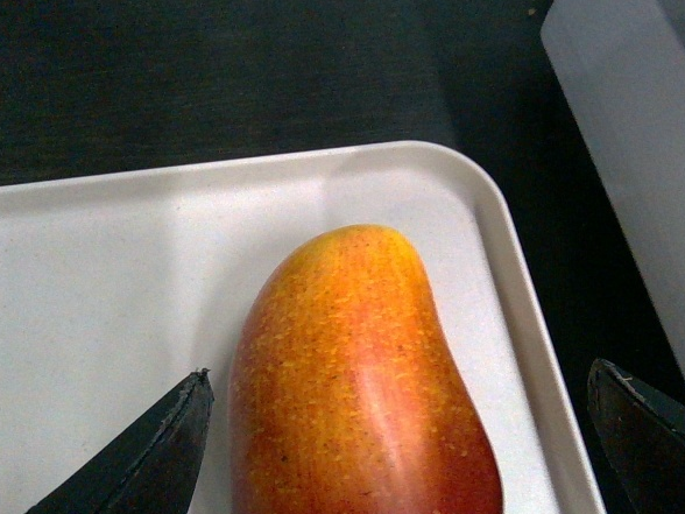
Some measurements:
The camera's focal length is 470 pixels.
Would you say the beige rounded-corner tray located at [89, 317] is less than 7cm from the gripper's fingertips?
nope

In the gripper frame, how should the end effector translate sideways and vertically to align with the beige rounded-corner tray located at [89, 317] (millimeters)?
Go 102mm to the left and 28mm down.

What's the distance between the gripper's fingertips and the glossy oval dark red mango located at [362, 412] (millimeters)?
My estimate: 10mm.

